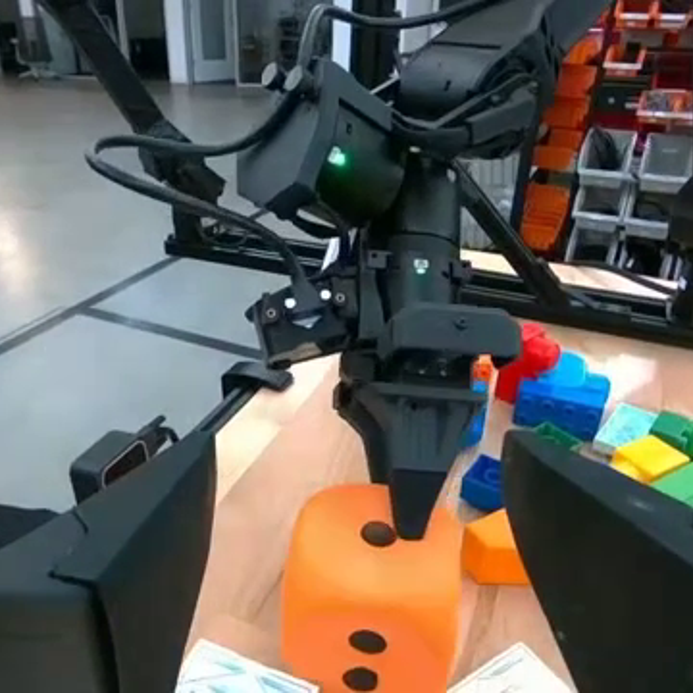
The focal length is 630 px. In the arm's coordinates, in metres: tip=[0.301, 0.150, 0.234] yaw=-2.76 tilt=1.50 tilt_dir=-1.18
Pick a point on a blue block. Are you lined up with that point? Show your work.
Blue block: at (564, 397)
Going straight down, the gripper lands: below the picture
Offset right in the picture: about 0.193 m
Offset up in the picture: about 0.330 m
Picture right, in the arm's axes = (cos(yaw), sin(yaw)) = (cos(-2.76), sin(-2.76)) = (-0.928, -0.372)
Picture up, in the arm's axes = (-sin(yaw), cos(yaw)) = (0.372, -0.928)
Move = offset right * picture right + offset up * picture up = 0.193 * (-0.928, -0.372) + 0.330 * (0.372, -0.928) = (-0.056, -0.378) m
New position = tip + move = (0.301, 0.150) + (-0.056, -0.378) = (0.245, -0.228) m
Length of the move = sqrt((-0.056)^2 + (-0.378)^2) = 0.382 m
Lined up (within 0.02 m)? 0.382 >= 0.02, so no
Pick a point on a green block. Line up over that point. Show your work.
Green block: at (670, 424)
Going straight down, the gripper lands: below the picture
Offset right in the picture: about 0.258 m
Offset up in the picture: about 0.297 m
Picture right, in the arm's axes = (cos(yaw), sin(yaw)) = (cos(-2.76), sin(-2.76)) = (-0.928, -0.372)
Picture up, in the arm's axes = (-sin(yaw), cos(yaw)) = (0.372, -0.928)
Move = offset right * picture right + offset up * picture up = 0.258 * (-0.928, -0.372) + 0.297 * (0.372, -0.928) = (-0.129, -0.372) m
New position = tip + move = (0.301, 0.150) + (-0.129, -0.372) = (0.172, -0.222) m
Length of the move = sqrt((-0.129)^2 + (-0.372)^2) = 0.394 m
Lined up to begin with (within 0.02 m)? 0.394 >= 0.02, so no
